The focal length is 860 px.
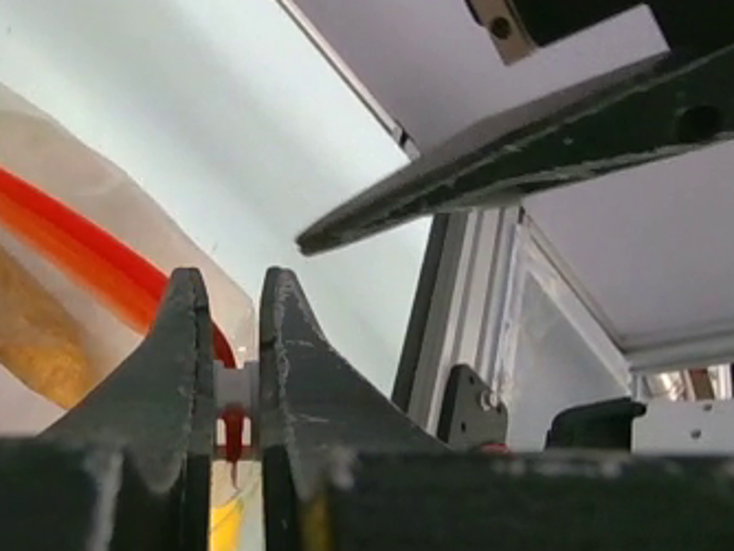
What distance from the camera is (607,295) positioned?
0.89m

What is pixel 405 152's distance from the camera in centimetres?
72.0

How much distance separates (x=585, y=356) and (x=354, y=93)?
0.35m

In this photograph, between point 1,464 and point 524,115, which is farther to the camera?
point 524,115

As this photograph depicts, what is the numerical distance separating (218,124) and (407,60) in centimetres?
24.7

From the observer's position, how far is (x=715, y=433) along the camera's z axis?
1.643 ft

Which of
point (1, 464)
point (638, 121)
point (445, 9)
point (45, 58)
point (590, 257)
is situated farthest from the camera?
point (590, 257)

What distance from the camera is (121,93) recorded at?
456 millimetres

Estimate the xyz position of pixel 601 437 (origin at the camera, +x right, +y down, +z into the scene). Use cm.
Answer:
(13.4, 9.3, 53.5)

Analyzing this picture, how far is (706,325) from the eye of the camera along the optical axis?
0.89m

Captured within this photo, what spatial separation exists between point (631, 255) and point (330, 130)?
0.36 metres

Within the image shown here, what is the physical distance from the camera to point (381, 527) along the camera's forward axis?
1.34 inches

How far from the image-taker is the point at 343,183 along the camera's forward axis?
1.998 ft

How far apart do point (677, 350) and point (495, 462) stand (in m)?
0.92

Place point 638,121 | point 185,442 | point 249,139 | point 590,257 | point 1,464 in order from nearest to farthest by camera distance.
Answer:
point 1,464
point 185,442
point 638,121
point 249,139
point 590,257

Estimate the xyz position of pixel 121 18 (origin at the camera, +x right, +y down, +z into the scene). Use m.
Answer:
(-0.140, -0.147, 0.469)

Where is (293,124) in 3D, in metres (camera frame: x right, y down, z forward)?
(-0.050, -0.103, 0.579)

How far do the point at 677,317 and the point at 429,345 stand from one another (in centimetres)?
35.7

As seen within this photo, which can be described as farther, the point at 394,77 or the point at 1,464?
the point at 394,77

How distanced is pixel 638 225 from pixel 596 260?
0.198 ft

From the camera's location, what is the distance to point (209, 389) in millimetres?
95

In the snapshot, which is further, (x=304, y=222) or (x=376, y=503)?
(x=304, y=222)

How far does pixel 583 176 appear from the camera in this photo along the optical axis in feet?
0.64
